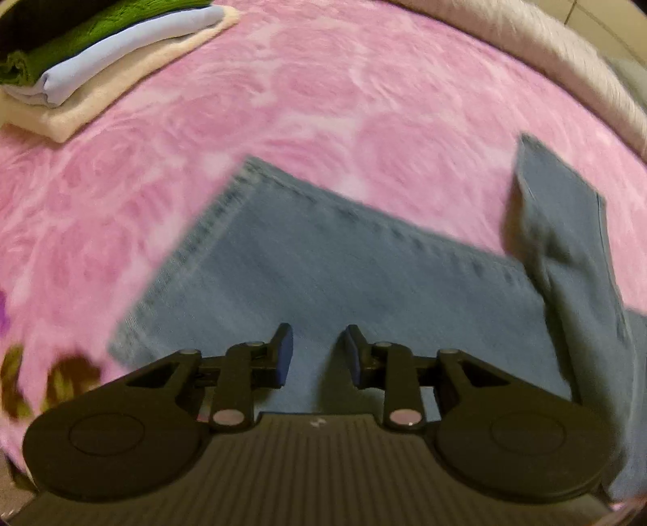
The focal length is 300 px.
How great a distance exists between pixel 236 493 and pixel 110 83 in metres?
0.360

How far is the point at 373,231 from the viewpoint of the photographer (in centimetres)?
20.4

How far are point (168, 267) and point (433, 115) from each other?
29.3cm

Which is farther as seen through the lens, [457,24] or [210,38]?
[457,24]

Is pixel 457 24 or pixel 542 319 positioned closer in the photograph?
pixel 542 319

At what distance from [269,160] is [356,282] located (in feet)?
0.389

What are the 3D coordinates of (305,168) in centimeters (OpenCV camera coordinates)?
(-1.1, -7.3, 22.7)

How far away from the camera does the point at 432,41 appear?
1.248 ft

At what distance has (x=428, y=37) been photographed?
38.7 cm

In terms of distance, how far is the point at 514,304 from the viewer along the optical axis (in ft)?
0.619

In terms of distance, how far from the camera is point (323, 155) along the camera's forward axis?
0.775 ft

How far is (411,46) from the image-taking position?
0.359m

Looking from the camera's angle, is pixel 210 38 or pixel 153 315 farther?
pixel 210 38

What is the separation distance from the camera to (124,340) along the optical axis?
149 millimetres

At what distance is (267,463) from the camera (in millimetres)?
48

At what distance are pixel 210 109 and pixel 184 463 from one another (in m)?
0.285

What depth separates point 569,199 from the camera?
0.263 metres

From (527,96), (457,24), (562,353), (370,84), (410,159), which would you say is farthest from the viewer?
(457,24)

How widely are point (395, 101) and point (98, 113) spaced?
1.054 feet

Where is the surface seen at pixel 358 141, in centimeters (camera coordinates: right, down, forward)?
(3.4, -10.5, 25.0)

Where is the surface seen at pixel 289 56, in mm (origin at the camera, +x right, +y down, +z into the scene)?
(-37, -250, 308)

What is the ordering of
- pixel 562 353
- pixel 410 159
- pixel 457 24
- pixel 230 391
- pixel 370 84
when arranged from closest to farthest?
pixel 230 391 → pixel 562 353 → pixel 410 159 → pixel 370 84 → pixel 457 24

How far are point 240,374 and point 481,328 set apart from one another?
0.162 metres
